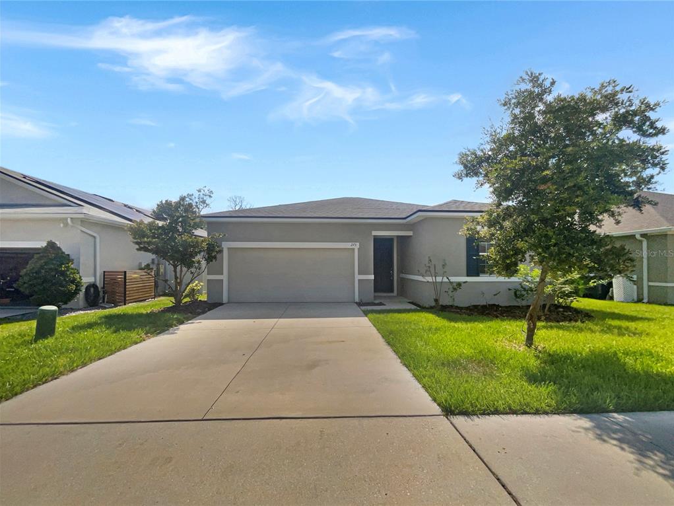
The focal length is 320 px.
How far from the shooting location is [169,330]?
290 inches

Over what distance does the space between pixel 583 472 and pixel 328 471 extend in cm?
197

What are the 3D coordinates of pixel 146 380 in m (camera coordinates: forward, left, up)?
(4.35, 2.62, -1.75)

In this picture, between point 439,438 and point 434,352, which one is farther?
point 434,352

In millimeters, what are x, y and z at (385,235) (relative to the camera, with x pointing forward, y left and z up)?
(12139, -1844, 662)

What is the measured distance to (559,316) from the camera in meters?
8.58

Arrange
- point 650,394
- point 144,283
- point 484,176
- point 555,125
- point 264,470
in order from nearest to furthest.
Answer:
point 264,470
point 650,394
point 555,125
point 484,176
point 144,283

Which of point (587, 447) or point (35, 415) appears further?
point (35, 415)

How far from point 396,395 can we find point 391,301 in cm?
813

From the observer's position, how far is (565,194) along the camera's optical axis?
4.41 m

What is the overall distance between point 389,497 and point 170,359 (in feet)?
14.2

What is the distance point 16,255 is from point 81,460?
1208cm

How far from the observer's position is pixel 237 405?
11.8 feet

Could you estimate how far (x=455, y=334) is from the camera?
641cm

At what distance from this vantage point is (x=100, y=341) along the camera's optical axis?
19.6ft

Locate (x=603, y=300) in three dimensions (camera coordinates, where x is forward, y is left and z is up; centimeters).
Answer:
(1291, -1087, -193)

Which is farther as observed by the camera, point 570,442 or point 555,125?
point 555,125

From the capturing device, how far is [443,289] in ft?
34.2

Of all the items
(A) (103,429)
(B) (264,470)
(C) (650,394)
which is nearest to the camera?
(B) (264,470)

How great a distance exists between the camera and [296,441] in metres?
2.87

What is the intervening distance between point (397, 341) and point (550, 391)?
8.78ft

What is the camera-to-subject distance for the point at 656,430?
3049 millimetres

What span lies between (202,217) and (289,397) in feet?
28.4
